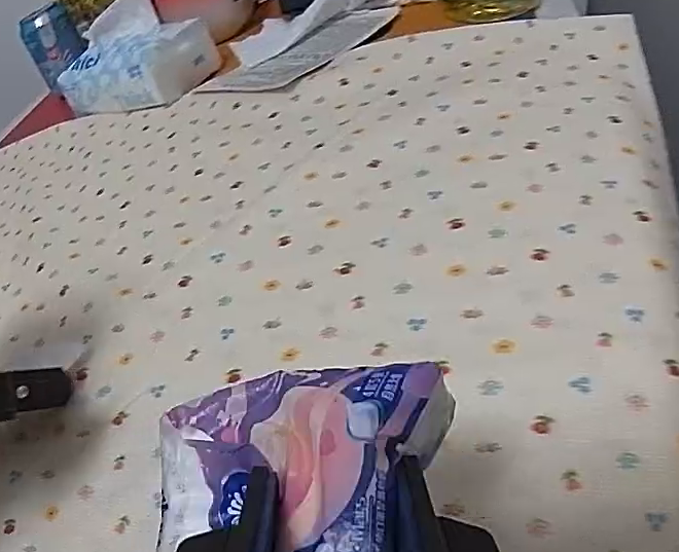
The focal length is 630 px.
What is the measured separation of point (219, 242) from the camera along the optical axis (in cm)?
34.3

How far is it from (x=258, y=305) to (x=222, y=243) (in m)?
0.061

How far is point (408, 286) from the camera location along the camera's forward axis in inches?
10.82

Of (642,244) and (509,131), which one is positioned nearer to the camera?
(642,244)

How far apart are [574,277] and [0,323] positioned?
1.093 feet

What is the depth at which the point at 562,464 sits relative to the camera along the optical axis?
192 millimetres

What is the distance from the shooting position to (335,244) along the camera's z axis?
0.313 metres

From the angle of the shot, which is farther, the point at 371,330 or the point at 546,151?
the point at 546,151

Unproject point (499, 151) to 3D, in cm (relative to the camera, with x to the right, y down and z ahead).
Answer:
(8.7, -6.8, 33.2)

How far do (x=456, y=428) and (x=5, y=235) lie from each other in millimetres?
399

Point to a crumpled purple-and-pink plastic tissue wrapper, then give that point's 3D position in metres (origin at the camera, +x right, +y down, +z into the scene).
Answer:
[319,446], at (-0.004, 0.032, 0.115)

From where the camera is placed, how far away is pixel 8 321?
360mm

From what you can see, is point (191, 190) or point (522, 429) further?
point (191, 190)

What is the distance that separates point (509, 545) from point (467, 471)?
31 millimetres

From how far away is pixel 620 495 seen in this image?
0.176m

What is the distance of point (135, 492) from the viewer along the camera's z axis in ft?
0.766

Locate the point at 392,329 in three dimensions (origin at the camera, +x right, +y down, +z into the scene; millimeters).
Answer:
(22, 22, 259)

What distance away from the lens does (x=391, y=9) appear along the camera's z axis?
54.0 centimetres
